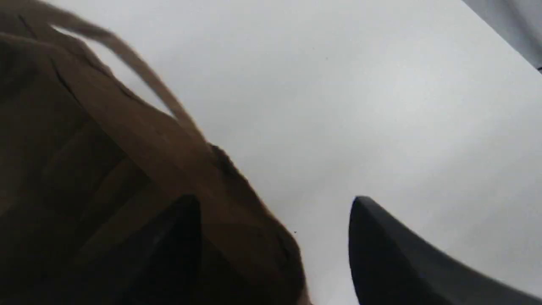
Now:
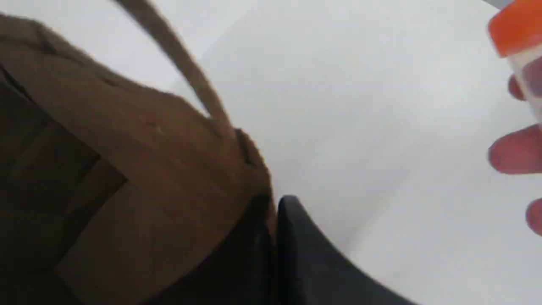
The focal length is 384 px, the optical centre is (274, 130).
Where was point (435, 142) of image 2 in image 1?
[415, 141]
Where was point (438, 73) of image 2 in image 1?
[431, 79]
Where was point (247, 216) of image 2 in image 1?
on the gripper
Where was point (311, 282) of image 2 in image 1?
on the gripper
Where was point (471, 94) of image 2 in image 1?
[456, 105]
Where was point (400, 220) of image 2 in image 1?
hidden
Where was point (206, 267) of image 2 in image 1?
on the gripper
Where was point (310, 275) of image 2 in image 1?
on the gripper
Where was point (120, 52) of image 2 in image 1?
out of view
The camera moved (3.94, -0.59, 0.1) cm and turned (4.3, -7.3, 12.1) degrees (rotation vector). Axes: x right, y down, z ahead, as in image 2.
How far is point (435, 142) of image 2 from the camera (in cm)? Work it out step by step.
Same point in image 1: (415, 141)
Lens distortion: small
Corrected for the turn = (415, 141) rotated by (-4.3, 7.3, -12.1) degrees = (476, 134)
Parallax in x = 476 − 435 = 41 px
Pixels from centre = 476 − 274 = 202 px
Depth = (focal length × move right − pixels from centre × move ahead) ÷ parallax = (384 × 3.94 − 202 × 0.1) ÷ 41 = (1512.96 − 20.2) ÷ 41 = 1492.76 ÷ 41 = 36.4 cm
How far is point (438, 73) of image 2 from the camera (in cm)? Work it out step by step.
Same point in image 1: (431, 79)
Lens distortion: small
Corrected for the turn = (431, 79) rotated by (-4.3, 7.3, -12.1) degrees = (477, 67)
Parallax in x = 477 − 438 = 39 px
Pixels from centre = 477 − 274 = 203 px
Depth = (focal length × move right − pixels from centre × move ahead) ÷ parallax = (384 × 3.94 − 203 × 0.1) ÷ 39 = (1512.96 − 20.3) ÷ 39 = 1492.66 ÷ 39 = 38.3 cm
